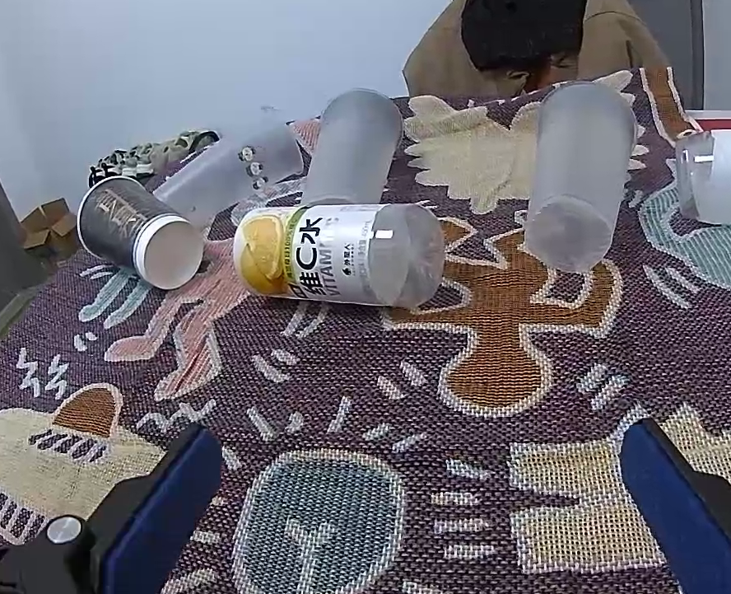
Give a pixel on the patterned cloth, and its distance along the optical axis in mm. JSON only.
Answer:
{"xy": [502, 580], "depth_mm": 167}

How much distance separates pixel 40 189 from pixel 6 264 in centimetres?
46.2

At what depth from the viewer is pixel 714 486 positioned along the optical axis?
2.88 inches

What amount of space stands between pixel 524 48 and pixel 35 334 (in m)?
0.951

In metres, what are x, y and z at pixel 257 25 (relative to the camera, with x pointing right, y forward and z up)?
(-0.430, 1.677, 1.009)

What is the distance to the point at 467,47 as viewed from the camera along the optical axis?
38.26 inches

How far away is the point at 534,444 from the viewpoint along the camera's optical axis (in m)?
0.213

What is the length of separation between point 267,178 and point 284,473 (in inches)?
13.96

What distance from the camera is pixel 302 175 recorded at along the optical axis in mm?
537

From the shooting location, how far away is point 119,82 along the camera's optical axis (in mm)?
1918

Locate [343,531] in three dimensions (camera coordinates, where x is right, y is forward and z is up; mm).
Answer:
(-11, 204, -102)

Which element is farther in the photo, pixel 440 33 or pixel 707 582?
pixel 440 33

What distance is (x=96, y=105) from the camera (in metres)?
2.003

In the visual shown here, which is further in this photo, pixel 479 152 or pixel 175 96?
pixel 175 96

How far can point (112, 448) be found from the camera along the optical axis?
0.275m

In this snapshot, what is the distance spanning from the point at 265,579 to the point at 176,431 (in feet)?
0.375

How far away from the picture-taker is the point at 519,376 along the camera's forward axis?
24.9 cm
